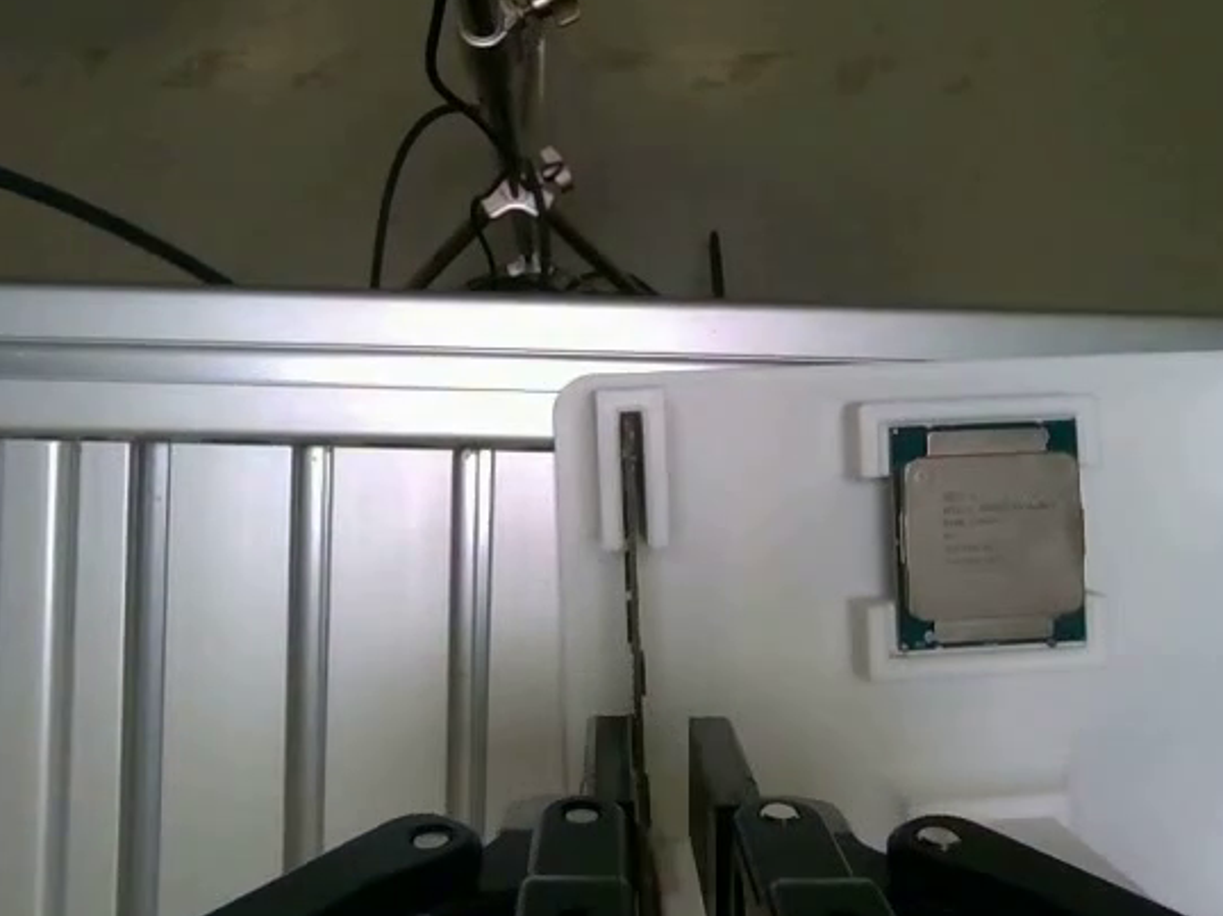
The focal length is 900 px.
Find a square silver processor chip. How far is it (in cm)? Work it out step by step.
Pixel: (989, 519)
Opposite edges: (992, 455), (992, 642)
Span in pixels = 642 - 455 = 187 px
Actual span ≈ 4.4 cm
Depth = focal length × actual span / span in pixels = 900 × 4.4 / 187 = 21.2 cm
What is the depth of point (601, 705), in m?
0.216
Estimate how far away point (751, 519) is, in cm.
21.7
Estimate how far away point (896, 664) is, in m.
0.209
